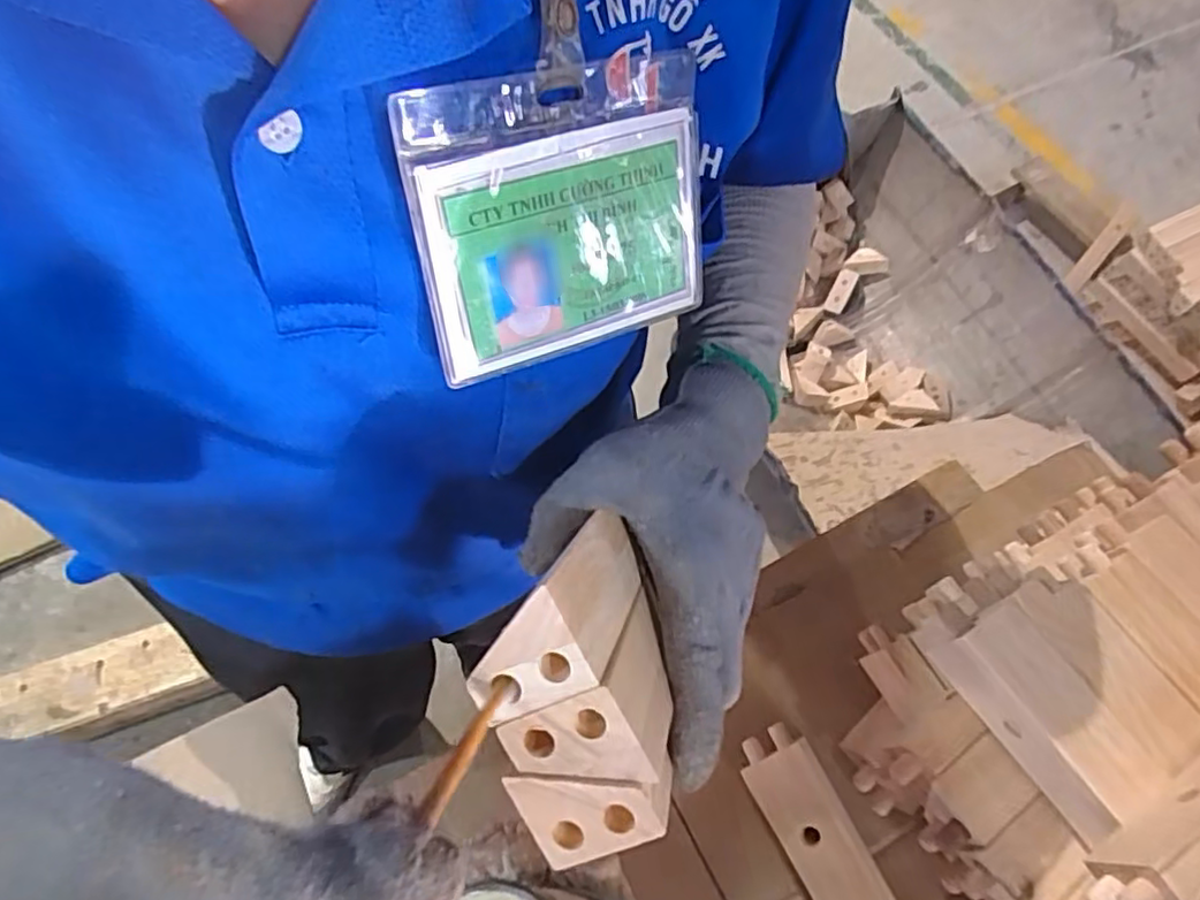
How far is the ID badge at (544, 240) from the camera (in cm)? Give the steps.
Opposite edges: (414, 240), (698, 194)
Real span: about 9.0 cm
Apparent span = sqrt((698 - 414)^2 + (240 - 194)^2) = 288 px
Focal length: about 720 px
Distance = focal length * real span / apparent span = 720 * 9.0 / 288 = 22.5 cm
